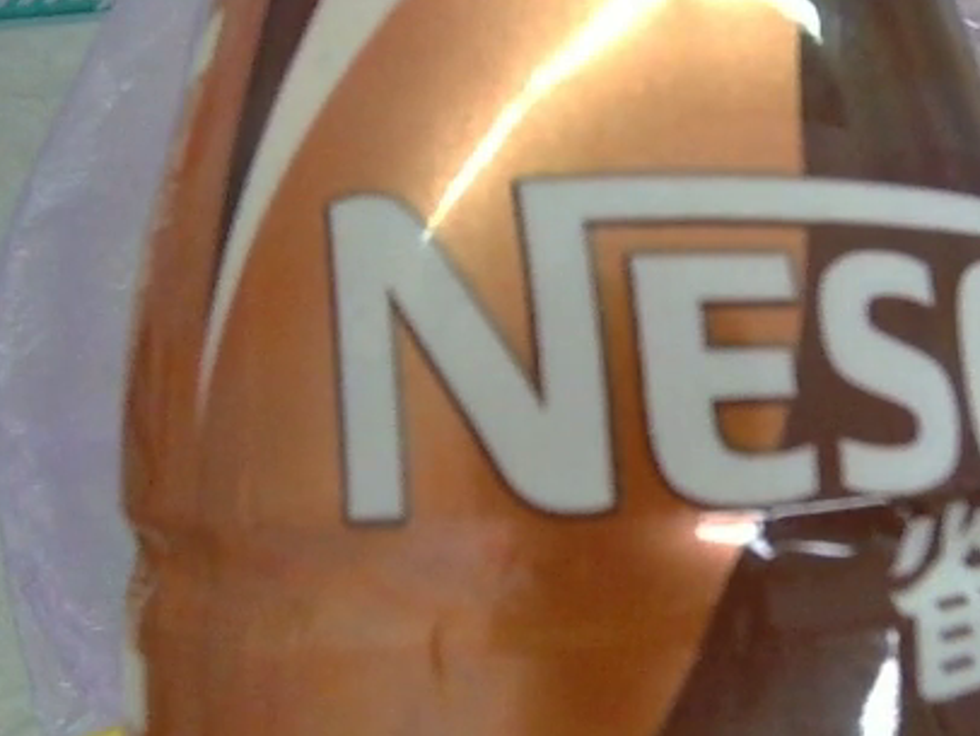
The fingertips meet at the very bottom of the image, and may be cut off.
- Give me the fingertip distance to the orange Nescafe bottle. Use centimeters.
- 4 cm.
